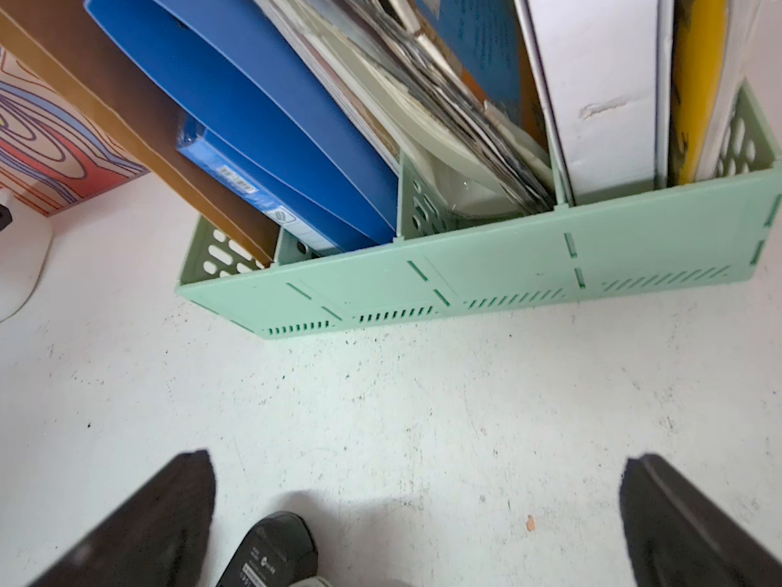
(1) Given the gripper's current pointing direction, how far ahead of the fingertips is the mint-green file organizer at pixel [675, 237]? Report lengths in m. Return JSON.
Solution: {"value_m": 0.12}
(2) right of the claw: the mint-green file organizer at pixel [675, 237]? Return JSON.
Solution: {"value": true}
